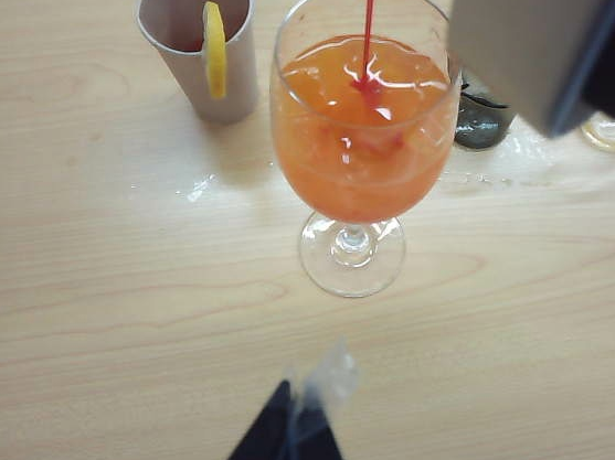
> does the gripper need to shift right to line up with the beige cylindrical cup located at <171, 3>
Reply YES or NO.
NO
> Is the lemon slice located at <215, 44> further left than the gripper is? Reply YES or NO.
YES
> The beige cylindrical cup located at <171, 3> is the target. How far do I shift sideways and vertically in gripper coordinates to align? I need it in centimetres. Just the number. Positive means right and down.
[-11.0, -3.1]
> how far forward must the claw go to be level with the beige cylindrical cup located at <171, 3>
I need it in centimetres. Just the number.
29.8
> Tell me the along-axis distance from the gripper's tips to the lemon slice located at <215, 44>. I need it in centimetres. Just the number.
21.7
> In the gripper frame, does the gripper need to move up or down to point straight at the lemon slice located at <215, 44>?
up
